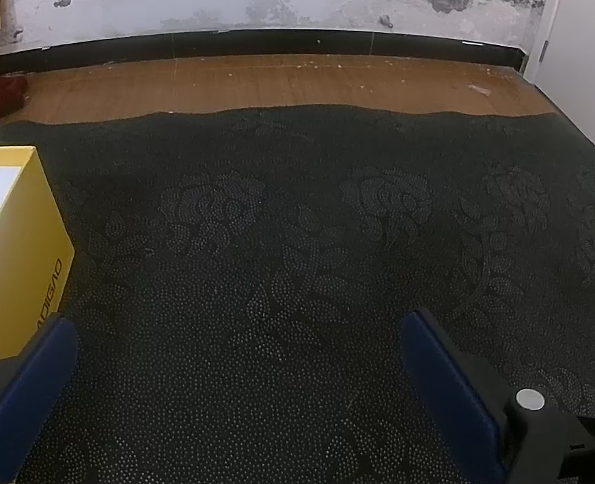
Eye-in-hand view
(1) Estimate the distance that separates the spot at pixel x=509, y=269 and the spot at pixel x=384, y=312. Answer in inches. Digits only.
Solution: 5
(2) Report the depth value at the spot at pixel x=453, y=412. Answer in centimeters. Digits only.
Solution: 9
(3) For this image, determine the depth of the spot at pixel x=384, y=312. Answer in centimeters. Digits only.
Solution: 31
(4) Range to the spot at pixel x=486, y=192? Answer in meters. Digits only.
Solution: 0.41
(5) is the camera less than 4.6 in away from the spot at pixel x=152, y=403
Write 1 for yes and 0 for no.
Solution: 0
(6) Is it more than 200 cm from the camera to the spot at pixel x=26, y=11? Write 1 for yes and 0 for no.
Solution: 0
